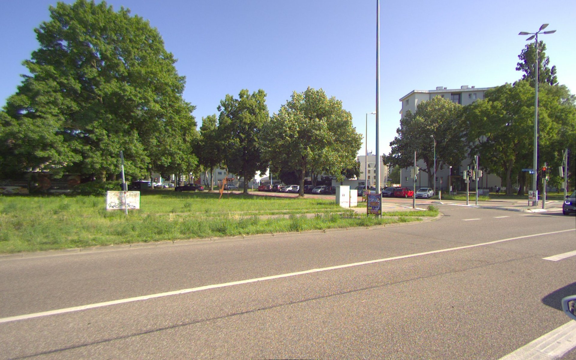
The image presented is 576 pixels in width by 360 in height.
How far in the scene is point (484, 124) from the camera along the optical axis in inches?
1751

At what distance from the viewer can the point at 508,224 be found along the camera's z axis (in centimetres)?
1172

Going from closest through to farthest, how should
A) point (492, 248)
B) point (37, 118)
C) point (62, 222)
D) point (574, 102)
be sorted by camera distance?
1. point (492, 248)
2. point (62, 222)
3. point (37, 118)
4. point (574, 102)

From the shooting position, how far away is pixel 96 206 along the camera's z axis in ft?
50.8

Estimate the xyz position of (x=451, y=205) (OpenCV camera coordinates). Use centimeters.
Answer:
(1257, 178, 2299)

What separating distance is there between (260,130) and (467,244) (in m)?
29.4

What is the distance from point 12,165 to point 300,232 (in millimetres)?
35857

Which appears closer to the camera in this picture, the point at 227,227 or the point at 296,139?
the point at 227,227

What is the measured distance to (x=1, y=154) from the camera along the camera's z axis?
107 ft

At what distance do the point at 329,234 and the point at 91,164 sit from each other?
1129 inches

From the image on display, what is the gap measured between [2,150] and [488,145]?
221ft

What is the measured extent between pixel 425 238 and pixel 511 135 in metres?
49.3

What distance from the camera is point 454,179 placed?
68.0m

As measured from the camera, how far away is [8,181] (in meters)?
34.2

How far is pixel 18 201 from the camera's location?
16612mm

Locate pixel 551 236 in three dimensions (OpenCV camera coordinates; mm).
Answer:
(7846, 1578, 8861)

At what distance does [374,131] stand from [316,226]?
543 cm

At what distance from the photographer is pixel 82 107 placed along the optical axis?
105 ft

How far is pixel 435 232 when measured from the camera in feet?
32.0

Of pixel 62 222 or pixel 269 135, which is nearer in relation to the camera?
pixel 62 222

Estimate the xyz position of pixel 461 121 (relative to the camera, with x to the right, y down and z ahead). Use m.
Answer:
(32.06, -10.89, 55.34)

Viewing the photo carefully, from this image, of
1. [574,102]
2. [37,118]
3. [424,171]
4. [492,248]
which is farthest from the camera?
[424,171]

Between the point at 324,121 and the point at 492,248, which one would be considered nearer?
the point at 492,248
